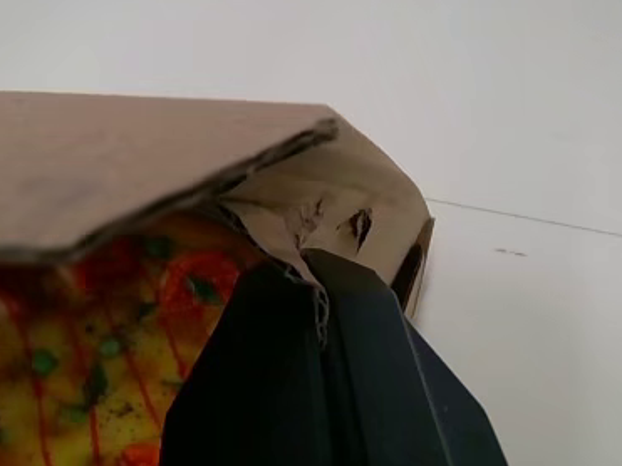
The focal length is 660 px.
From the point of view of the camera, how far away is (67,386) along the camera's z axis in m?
0.203

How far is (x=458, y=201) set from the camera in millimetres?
288

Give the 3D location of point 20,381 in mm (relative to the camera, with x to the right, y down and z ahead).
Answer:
(-93, 48, 204)

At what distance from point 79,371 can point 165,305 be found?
3.5 cm

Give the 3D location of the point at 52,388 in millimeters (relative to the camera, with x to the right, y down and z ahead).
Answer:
(-82, 49, 203)

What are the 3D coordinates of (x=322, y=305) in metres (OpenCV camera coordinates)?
(0.001, 0.008, 0.075)

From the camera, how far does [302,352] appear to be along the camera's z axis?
0.069 m

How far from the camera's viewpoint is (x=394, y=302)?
0.076m

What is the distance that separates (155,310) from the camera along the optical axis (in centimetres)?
22.0

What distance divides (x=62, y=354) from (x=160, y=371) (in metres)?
0.035

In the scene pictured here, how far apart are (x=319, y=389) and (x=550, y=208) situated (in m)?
0.242

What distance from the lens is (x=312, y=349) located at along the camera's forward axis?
6.9 cm

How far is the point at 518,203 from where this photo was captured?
0.939ft

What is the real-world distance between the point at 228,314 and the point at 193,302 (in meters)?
0.148

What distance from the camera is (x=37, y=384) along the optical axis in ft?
0.667

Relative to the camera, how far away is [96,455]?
187 mm
